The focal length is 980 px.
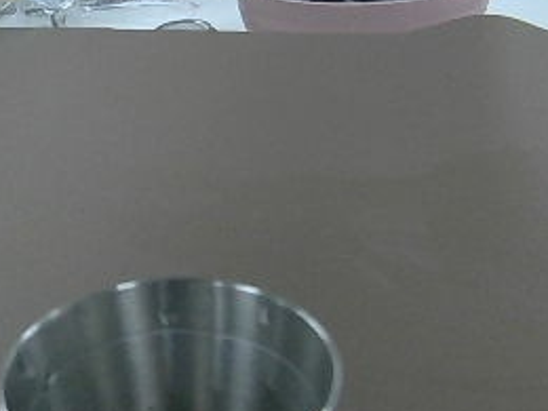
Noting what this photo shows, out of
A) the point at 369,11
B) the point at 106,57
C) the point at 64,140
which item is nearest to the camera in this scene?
the point at 64,140

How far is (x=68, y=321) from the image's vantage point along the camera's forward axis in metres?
0.148

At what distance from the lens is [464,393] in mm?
308

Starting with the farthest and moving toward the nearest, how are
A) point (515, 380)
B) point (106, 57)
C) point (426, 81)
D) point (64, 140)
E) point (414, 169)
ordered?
point (106, 57) > point (426, 81) > point (64, 140) > point (414, 169) > point (515, 380)

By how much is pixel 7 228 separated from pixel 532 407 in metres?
0.218

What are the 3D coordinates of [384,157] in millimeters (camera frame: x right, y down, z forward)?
(49, -22, 451)

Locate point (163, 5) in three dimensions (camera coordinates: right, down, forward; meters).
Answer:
(-0.111, -0.202, 0.984)

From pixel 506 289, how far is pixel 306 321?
0.738ft

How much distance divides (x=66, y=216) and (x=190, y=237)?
0.191 ft

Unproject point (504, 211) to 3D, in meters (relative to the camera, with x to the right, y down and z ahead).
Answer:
(0.090, 0.003, 0.406)

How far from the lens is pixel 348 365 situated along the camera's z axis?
0.319m

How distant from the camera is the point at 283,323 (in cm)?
14.8

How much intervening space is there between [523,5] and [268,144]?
0.561 metres

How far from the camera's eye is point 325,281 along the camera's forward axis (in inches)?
14.30

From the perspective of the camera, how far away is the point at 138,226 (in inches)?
15.84

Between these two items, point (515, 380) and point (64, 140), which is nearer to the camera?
point (515, 380)

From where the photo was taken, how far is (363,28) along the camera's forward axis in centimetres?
67.1

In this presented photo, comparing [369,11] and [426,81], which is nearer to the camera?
[426,81]

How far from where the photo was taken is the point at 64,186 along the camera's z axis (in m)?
0.434

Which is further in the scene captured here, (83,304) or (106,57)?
(106,57)

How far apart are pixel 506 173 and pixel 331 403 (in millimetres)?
316

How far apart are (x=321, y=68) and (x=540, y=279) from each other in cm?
22.4

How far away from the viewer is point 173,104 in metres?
0.513
